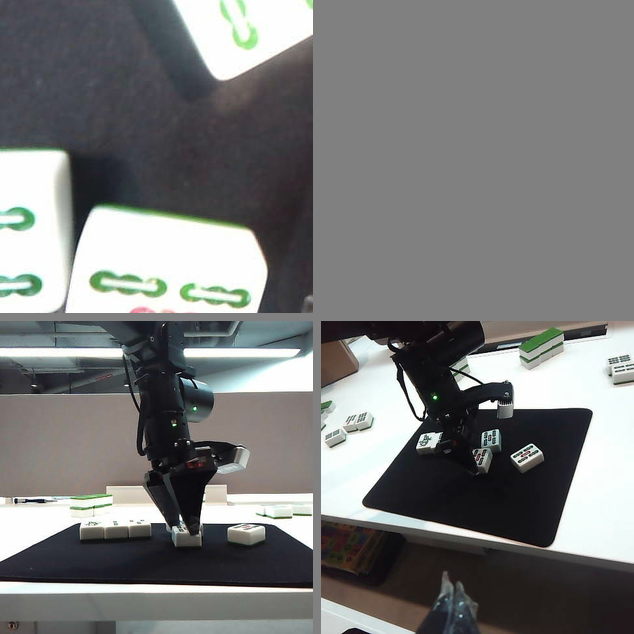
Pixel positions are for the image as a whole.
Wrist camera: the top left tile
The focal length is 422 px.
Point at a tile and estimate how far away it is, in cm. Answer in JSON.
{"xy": [161, 296], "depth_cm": 10.2}
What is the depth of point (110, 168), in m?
0.113
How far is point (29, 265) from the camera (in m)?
0.096
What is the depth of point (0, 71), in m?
0.101
